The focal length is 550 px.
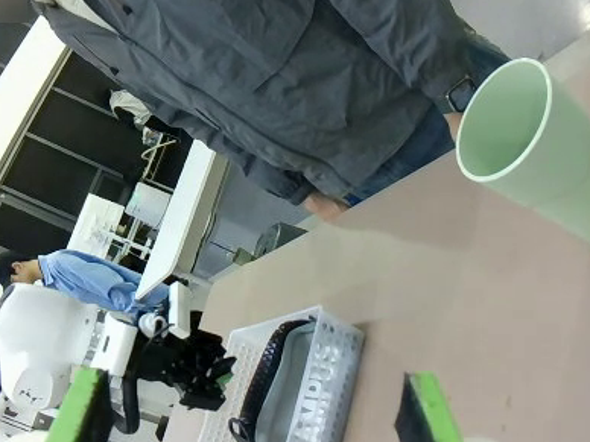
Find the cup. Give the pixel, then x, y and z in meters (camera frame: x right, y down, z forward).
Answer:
(557, 154), at (0.163, -0.040, 0.316)

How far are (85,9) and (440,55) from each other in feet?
1.581

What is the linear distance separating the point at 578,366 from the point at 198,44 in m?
0.576

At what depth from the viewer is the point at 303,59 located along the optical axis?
27.78 inches

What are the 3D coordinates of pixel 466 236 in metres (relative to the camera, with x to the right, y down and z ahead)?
(0.200, 0.017, 0.626)

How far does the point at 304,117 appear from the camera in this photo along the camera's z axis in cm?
75.6

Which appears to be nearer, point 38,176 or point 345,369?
point 345,369

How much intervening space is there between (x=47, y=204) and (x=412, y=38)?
5.169 meters

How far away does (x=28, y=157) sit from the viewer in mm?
4978

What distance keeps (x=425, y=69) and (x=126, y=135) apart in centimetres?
493.1

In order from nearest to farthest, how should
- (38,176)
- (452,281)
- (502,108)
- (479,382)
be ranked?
(502,108) < (479,382) < (452,281) < (38,176)

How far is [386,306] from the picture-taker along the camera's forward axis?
761 millimetres

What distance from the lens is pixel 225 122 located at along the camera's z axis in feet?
2.672

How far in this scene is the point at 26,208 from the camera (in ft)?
16.564

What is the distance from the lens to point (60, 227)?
16.900ft

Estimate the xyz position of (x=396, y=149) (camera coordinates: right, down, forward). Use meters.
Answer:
(0.149, -0.103, 0.799)

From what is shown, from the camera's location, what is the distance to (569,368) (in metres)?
0.406

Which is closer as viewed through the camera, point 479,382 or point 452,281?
point 479,382
